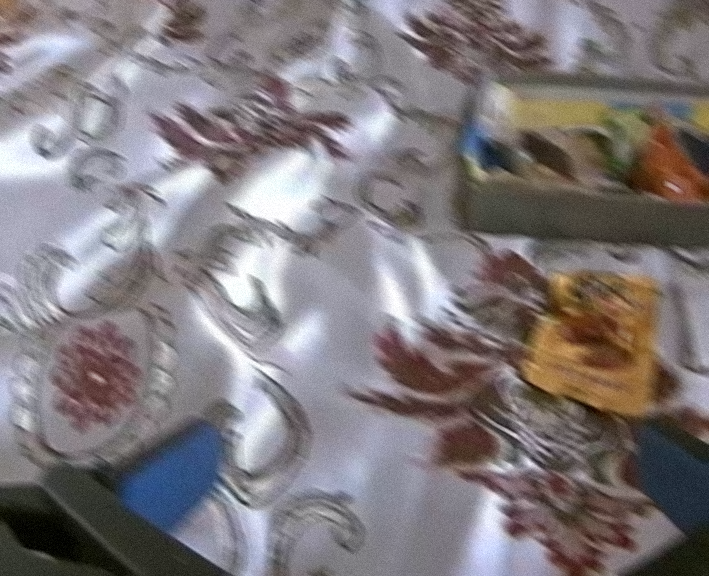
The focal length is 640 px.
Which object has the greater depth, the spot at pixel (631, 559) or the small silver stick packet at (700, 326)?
the small silver stick packet at (700, 326)
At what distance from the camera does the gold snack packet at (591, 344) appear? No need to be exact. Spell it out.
thirty centimetres
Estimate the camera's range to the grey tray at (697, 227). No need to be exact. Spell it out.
thirty-five centimetres
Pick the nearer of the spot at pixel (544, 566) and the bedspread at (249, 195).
the spot at pixel (544, 566)
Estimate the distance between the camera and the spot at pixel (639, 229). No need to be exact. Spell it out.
thirty-seven centimetres
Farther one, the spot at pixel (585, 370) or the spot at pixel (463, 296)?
the spot at pixel (463, 296)
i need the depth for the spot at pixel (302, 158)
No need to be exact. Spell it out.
forty centimetres
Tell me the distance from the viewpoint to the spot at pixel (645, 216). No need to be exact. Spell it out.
thirty-six centimetres
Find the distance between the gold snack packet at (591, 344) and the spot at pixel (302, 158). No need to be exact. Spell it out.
twenty-one centimetres
